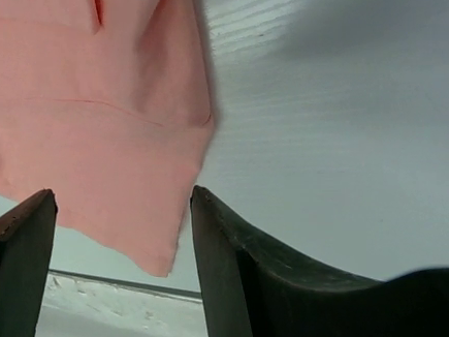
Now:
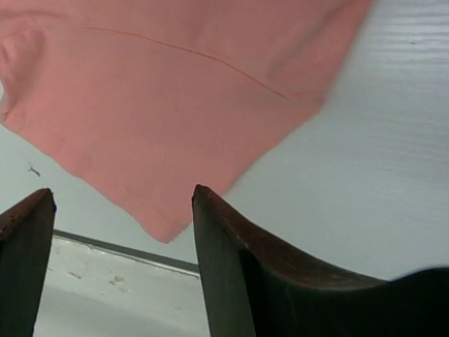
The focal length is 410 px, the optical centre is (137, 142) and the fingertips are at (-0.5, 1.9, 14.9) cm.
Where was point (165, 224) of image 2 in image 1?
[152, 259]
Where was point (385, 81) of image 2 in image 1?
[260, 80]
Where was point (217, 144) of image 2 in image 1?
[150, 178]
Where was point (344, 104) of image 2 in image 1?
[235, 114]
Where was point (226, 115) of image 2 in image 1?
[140, 150]
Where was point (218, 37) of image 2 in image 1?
[91, 83]
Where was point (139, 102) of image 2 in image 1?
[74, 154]
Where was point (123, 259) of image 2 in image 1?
[144, 295]
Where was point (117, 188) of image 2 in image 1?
[101, 232]
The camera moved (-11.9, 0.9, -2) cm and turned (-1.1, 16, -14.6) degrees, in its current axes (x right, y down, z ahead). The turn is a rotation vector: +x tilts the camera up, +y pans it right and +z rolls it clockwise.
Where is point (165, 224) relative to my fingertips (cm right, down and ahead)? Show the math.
Match in image 1: (152, 259)
Lens distortion: small
Corrected for the turn = (152, 259) rotated by (1.1, -16, 14.6) degrees = (6, 240)
Shift in x = 6 - 165 = -159 px
Pixels from centre = 6 - 137 = -131 px
Depth = (focal length * move right - pixels from centre * move ahead) / shift = (410 * (-11.9) - (-131) * (-2)) / (-159) = (-4879 - 262) / (-159) = -5141 / (-159) = 32.3 cm
Right of the camera = (x - centre x) * depth / focal length = (165 - 137) * 32.3 / 410 = 2.2 cm
Down from the camera = (y - centre y) * depth / focal length = (224 - 142) * 32.3 / 410 = 6.5 cm
Offset = (right, down, depth) - fingertips = (2.2, 6.5, 32.3) - (-0.5, 1.9, 14.9) = (2.7, 4.6, 17.4) cm
Between the fingers? no
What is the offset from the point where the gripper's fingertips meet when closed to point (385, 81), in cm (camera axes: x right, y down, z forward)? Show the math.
Match in image 1: (260, 80)
Lens distortion: small
Corrected for the turn = (260, 80) rotated by (1.1, -16, 14.6) degrees = (155, 92)
Shift in x = 155 - 385 = -230 px
Pixels from centre = 155 - 137 = 18 px
Depth = (focal length * move right - pixels from centre * move ahead) / shift = (410 * (-11.9) - 18 * (-2)) / (-230) = (-4879 - (-36)) / (-230) = -4843 / (-230) = 21.1 cm
Right of the camera ~ 13.0 cm
Down from the camera ~ -3.2 cm
Offset = (right, down, depth) - fingertips = (13.0, -3.2, 21.1) - (-0.5, 1.9, 14.9) = (13.5, -5.1, 6.2) cm
Between the fingers? no
